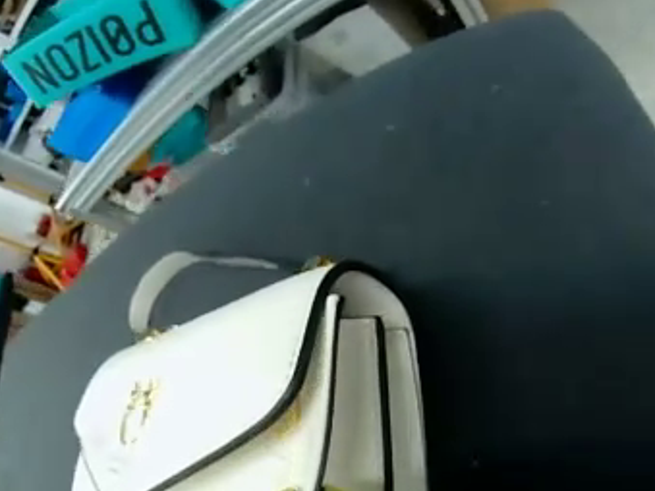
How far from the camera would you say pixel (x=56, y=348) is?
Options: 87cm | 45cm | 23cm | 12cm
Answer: 45cm
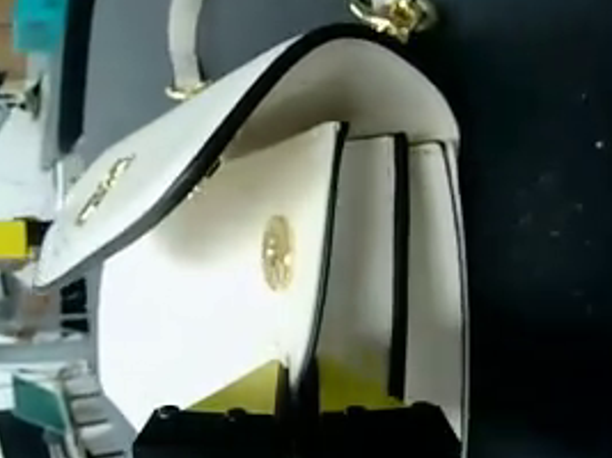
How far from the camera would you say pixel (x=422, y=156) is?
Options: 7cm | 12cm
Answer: 12cm
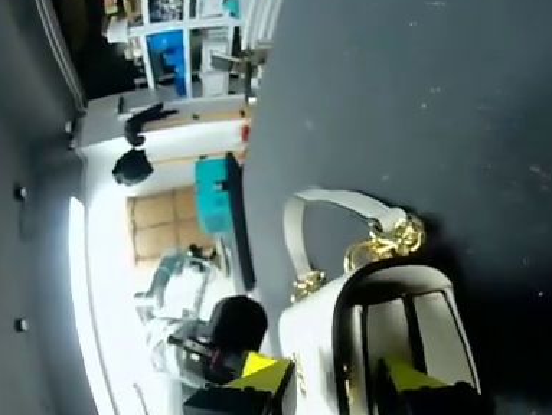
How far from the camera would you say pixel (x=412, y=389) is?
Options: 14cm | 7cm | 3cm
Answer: 7cm
